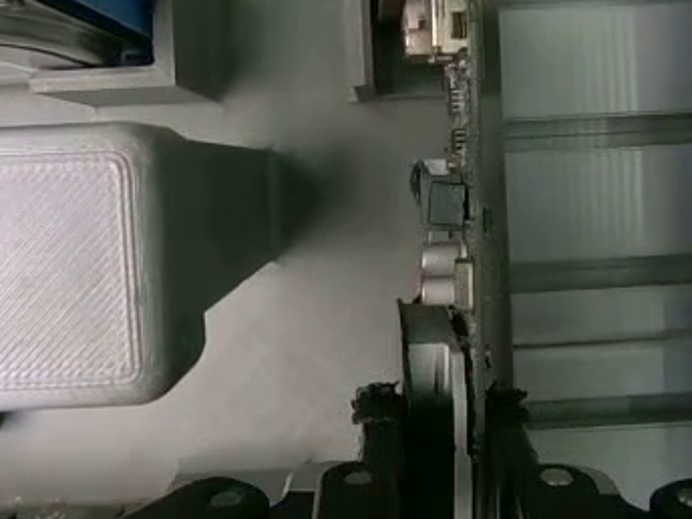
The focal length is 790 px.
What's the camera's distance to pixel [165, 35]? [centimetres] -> about 17.5 centimetres
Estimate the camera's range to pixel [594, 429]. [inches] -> about 8.9 inches
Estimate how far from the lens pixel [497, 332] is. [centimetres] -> about 21.7 centimetres
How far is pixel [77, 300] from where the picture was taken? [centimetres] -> about 7.9 centimetres
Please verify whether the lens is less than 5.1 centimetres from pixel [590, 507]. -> no
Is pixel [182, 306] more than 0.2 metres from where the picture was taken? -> no
